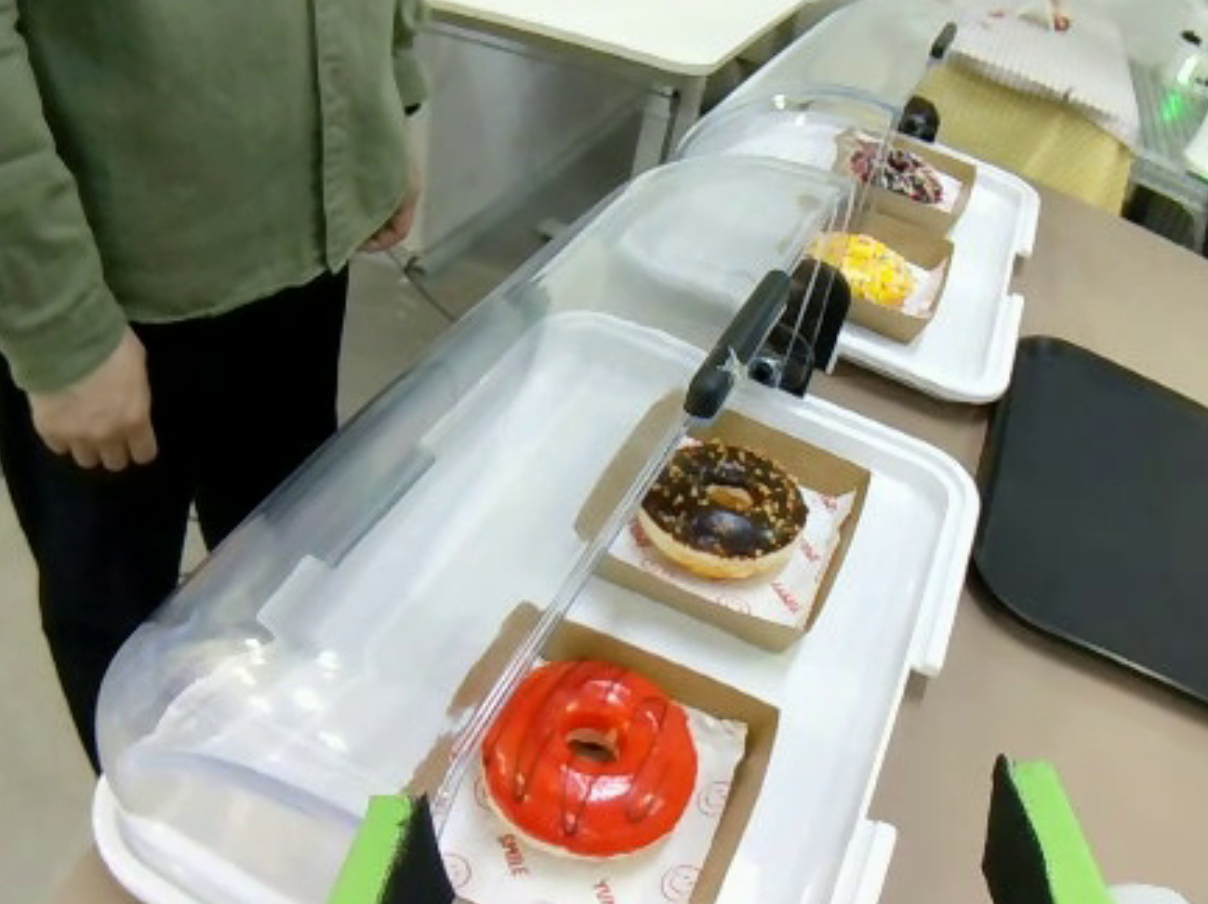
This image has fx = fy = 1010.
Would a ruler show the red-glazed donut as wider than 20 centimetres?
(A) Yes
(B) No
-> B
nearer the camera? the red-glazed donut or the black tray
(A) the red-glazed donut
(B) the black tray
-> A
